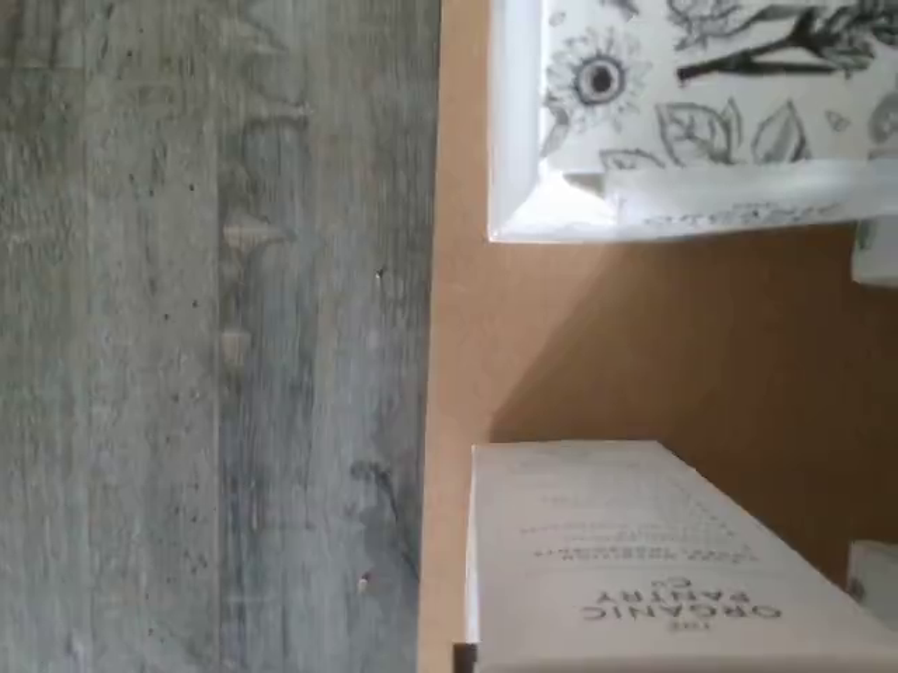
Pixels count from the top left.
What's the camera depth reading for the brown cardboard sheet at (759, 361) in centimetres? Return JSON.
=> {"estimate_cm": 29.6}
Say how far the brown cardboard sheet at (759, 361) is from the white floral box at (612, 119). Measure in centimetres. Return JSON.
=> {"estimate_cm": 20.7}
